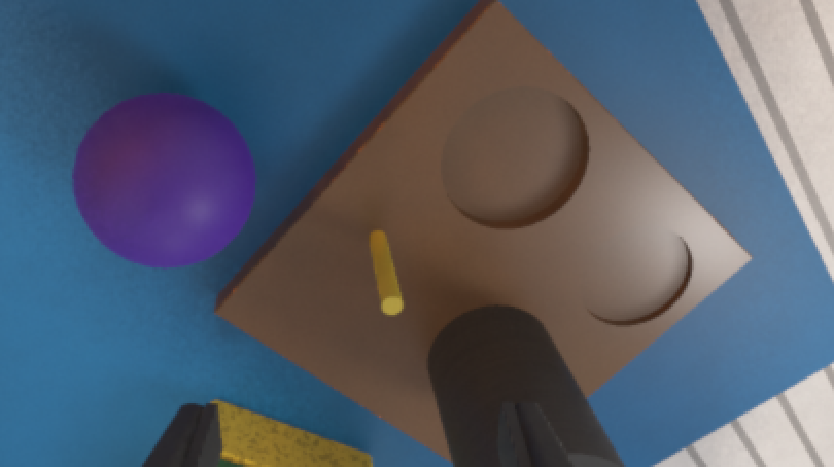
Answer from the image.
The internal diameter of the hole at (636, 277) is 3.6cm.
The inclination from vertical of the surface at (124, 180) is 65°.
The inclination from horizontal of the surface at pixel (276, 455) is 90°.
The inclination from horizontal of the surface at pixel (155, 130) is 54°.
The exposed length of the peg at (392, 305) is 3.7cm.
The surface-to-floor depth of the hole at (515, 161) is 0.6cm.
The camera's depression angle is 62°.
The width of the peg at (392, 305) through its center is 0.5cm.
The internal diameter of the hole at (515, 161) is 4.3cm.
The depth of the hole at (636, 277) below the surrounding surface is 0.3cm.
